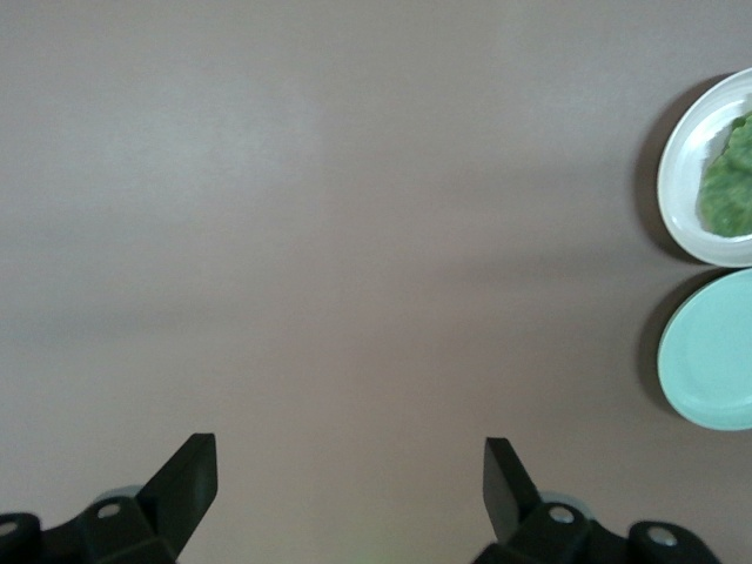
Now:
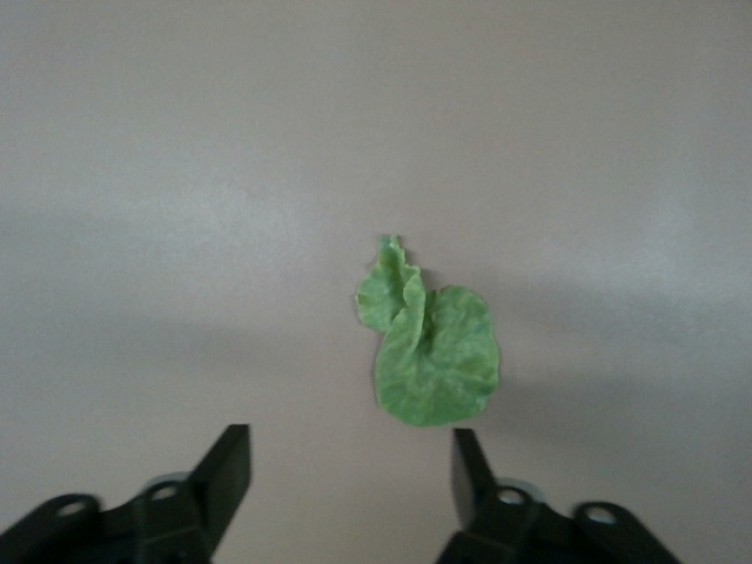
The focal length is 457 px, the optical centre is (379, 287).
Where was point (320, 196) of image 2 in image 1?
[252, 57]
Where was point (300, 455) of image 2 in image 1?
[290, 247]
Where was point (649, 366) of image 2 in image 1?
[511, 124]
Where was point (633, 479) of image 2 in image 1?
[516, 208]
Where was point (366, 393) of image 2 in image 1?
[322, 193]
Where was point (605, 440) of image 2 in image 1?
[492, 185]
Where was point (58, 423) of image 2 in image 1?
[124, 268]
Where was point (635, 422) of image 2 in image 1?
[509, 167]
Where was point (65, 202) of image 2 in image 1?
[73, 109]
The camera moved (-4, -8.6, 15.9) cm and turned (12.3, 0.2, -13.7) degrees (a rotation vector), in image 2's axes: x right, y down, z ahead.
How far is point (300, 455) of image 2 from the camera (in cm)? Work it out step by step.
Same point in image 1: (290, 247)
Lens distortion: small
Corrected for the turn = (290, 247) rotated by (-12.3, -0.2, 13.7) degrees = (289, 324)
Disparity in y = 324 - 455 = -131 px
Pixels from centre = 324 - 287 = 37 px
Depth = (focal length × move down - pixels from centre × move ahead) / disparity = (457 × (-8.6) - 37 × 15.9) / (-131) = (-3930.2 - 588.3) / (-131) = -4518.5 / (-131) = 34.5 cm
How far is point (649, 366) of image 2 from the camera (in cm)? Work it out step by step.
Same point in image 1: (511, 124)
Lens distortion: small
Corrected for the turn = (511, 124) rotated by (-12.3, -0.2, 13.7) degrees = (526, 261)
Disparity in x = 526 - 649 = -123 px
Pixels from centre = 526 - 379 = 147 px
Depth = (focal length × move right - pixels from centre × move ahead) / disparity = (457 × (-4) - 147 × 15.9) / (-123) = (-1828 - 2337.3) / (-123) = -4165.3 / (-123) = 33.9 cm
